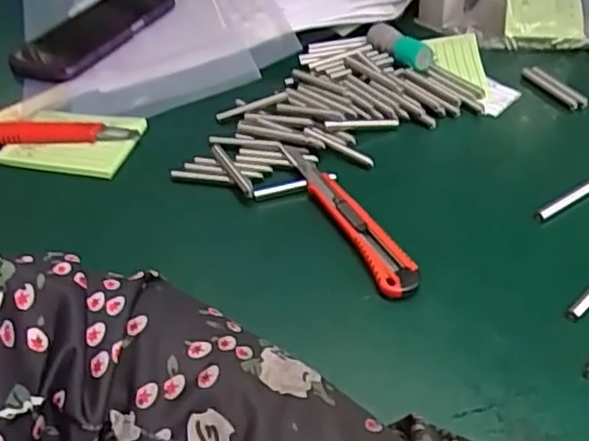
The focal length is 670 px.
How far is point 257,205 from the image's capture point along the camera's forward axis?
47.2 centimetres

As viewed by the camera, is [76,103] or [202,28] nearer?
[76,103]

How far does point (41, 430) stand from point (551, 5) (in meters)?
0.532

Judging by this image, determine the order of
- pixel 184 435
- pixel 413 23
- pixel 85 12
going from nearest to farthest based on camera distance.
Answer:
pixel 184 435 → pixel 413 23 → pixel 85 12

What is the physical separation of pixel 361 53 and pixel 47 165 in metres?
0.272

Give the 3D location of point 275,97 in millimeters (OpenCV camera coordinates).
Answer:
(-15, -98, 531)

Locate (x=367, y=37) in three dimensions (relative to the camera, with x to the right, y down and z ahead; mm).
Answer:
(65, -163, 594)

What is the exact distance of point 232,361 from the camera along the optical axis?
0.243 metres

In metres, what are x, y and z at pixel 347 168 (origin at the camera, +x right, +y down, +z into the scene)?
(0.039, -0.038, 0.486)

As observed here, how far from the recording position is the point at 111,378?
0.766ft

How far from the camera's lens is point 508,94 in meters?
0.545

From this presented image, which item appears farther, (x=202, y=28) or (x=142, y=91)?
(x=202, y=28)

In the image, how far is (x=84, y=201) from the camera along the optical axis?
50.4 cm

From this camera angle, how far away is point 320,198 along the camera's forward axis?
452 millimetres

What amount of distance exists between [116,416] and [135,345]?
25 mm

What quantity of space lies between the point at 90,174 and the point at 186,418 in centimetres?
30.8

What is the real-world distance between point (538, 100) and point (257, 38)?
24.4cm

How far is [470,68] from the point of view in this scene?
59.2cm

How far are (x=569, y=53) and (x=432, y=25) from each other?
126 millimetres

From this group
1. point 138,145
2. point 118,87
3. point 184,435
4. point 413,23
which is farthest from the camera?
point 413,23

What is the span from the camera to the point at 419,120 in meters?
0.516

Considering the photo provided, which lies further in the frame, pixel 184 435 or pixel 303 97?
pixel 303 97

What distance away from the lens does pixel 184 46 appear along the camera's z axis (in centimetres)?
62.3
